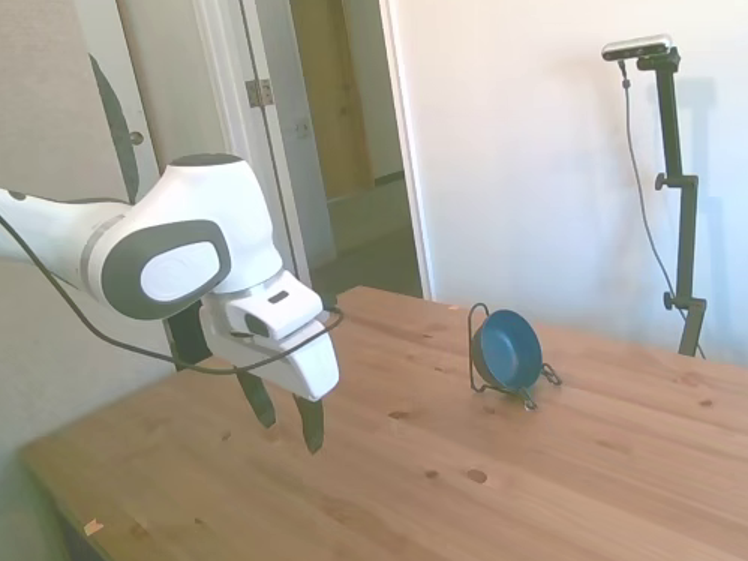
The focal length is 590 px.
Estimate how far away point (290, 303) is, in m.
0.599
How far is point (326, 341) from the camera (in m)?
0.611
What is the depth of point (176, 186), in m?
0.547
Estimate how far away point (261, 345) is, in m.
0.639
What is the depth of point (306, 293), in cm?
61.6
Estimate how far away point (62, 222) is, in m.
0.562
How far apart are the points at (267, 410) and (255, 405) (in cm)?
1.9
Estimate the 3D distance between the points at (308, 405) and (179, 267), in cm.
22.2
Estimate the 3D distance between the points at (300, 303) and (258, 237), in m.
0.078
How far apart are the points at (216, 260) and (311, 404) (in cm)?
20.5
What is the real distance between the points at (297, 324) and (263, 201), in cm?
12.9
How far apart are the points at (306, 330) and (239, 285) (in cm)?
8.1
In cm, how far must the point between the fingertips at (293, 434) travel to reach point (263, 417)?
4.5
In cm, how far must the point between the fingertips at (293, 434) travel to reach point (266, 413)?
4.5
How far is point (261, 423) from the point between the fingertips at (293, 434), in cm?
4.5
